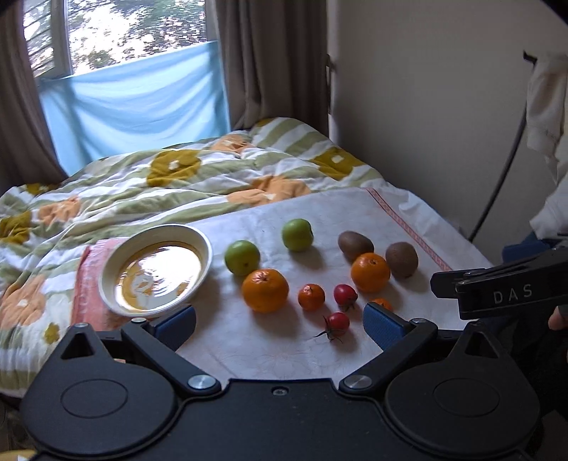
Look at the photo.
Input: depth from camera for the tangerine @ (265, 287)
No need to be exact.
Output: 0.33 meters
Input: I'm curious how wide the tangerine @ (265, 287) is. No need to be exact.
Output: 0.06 meters
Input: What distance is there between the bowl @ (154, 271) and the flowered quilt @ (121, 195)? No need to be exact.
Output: 0.72 meters
